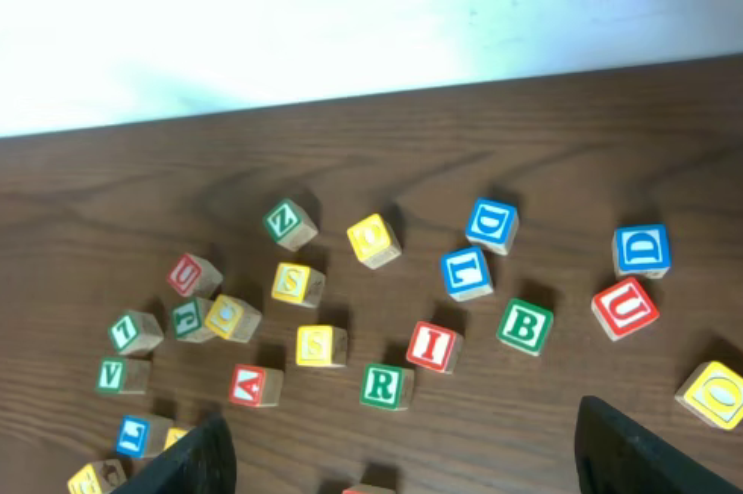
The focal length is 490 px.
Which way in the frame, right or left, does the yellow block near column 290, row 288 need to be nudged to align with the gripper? Right
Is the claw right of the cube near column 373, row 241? Yep
